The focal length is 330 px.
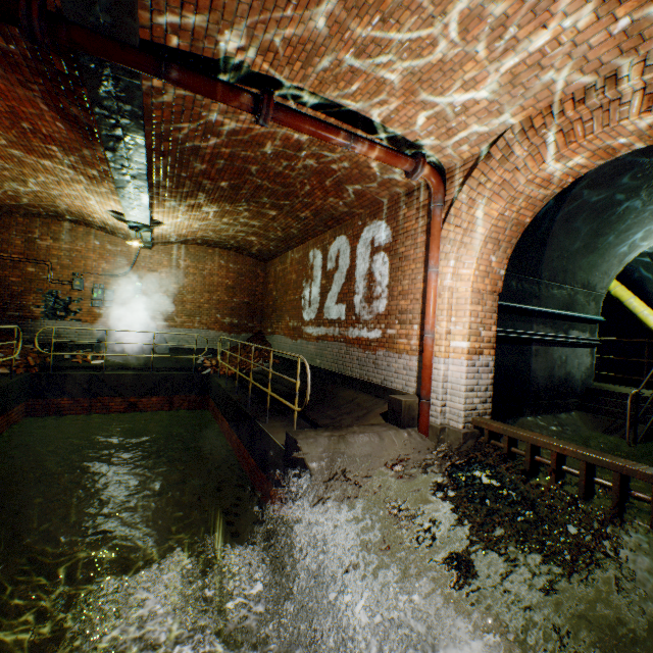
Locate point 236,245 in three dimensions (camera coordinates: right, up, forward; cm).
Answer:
(-346, 311, 1251)

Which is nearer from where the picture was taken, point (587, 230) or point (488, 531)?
point (488, 531)

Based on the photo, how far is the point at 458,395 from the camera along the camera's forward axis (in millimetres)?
4891

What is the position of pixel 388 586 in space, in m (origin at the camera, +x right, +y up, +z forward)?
(0.54, -2.26, 2.84)

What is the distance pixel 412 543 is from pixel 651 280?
1212cm

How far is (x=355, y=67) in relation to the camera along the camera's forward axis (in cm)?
381

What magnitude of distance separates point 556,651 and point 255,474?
4.70m

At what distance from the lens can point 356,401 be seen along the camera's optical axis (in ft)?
21.2

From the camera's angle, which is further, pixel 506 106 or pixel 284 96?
pixel 284 96

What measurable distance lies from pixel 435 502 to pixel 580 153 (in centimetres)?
435

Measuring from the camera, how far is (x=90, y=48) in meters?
3.02

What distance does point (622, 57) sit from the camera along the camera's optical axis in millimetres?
3150

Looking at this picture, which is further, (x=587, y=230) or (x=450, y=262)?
(x=587, y=230)

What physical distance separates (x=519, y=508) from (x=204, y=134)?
668 cm

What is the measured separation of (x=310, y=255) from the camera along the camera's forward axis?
995 cm

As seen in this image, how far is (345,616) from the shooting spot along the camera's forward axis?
124 inches

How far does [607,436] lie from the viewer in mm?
6395

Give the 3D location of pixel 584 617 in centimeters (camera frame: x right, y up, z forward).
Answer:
(187, -211, 237)

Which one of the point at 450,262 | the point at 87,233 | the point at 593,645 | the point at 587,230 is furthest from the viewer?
the point at 87,233

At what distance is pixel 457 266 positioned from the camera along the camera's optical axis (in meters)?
5.00

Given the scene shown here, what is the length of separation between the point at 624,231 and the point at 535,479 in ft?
19.2

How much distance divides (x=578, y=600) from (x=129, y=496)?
37.5 feet

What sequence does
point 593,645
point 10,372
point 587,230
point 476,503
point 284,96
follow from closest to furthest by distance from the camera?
point 593,645
point 476,503
point 284,96
point 587,230
point 10,372
